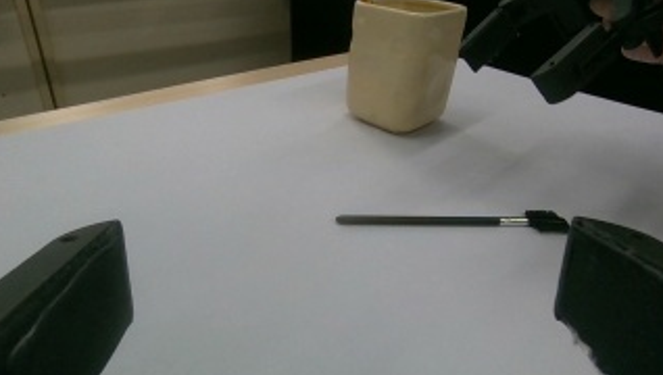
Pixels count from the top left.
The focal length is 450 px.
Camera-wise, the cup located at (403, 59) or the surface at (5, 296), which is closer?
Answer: The surface at (5, 296) is closer to the camera.
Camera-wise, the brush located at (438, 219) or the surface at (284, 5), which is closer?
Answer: The brush located at (438, 219) is closer to the camera.
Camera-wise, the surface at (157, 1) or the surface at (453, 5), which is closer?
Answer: The surface at (453, 5) is closer to the camera.
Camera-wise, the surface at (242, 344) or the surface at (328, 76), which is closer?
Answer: The surface at (242, 344) is closer to the camera.
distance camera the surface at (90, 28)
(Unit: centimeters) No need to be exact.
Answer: It's about 135 centimetres away.
